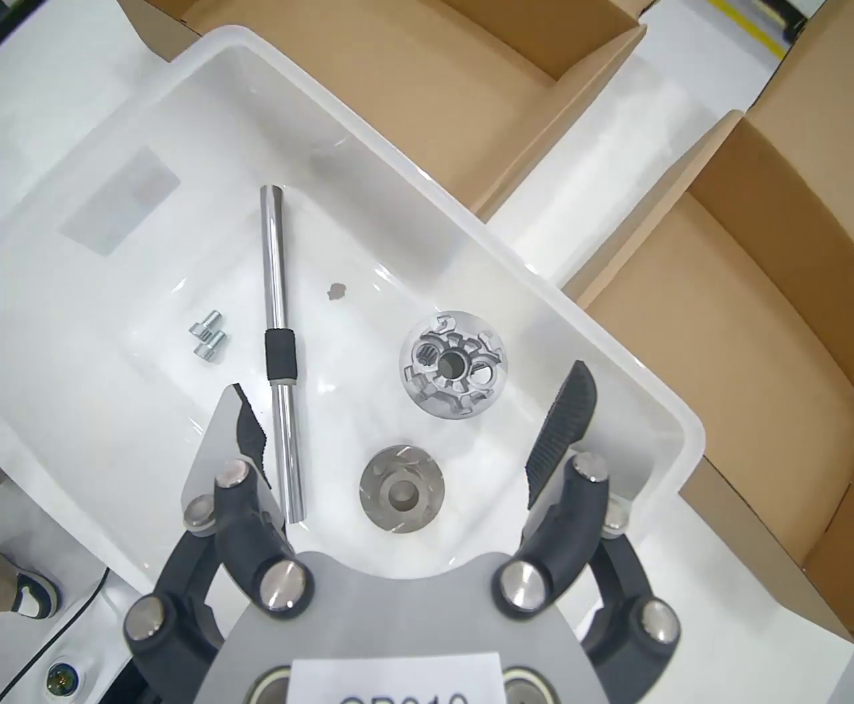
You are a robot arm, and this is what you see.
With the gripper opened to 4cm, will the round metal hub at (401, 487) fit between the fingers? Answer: No.
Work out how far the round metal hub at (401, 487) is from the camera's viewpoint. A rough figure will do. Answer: Somewhere near 21cm.
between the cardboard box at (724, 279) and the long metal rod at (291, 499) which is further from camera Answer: I think the cardboard box.
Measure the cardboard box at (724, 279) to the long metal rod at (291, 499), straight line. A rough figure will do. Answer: Close to 39cm.
